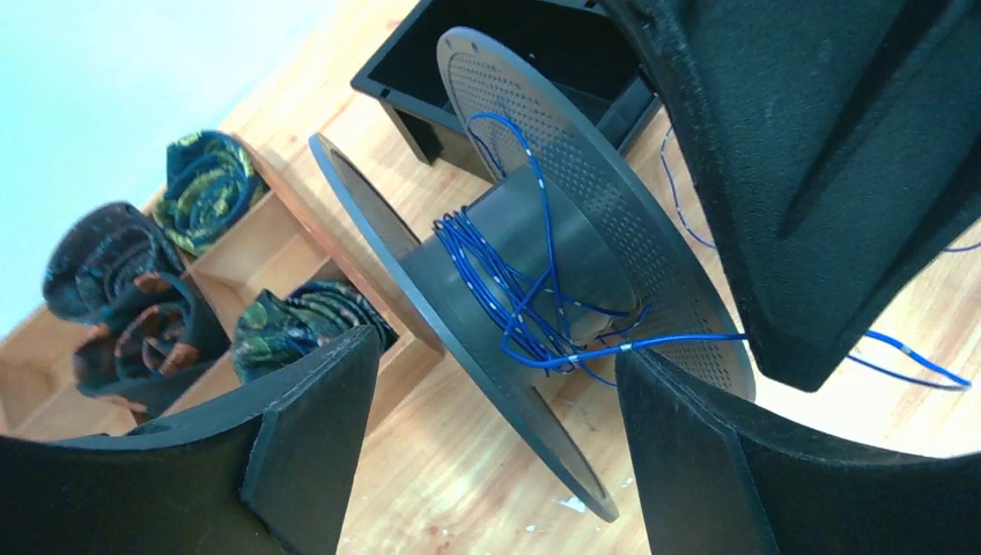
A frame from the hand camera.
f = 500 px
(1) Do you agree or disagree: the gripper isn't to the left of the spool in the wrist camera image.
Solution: Disagree.
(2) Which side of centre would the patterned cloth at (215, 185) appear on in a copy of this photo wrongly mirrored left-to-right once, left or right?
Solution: Right.
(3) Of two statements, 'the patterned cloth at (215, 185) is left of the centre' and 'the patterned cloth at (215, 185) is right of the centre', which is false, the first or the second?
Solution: The second.
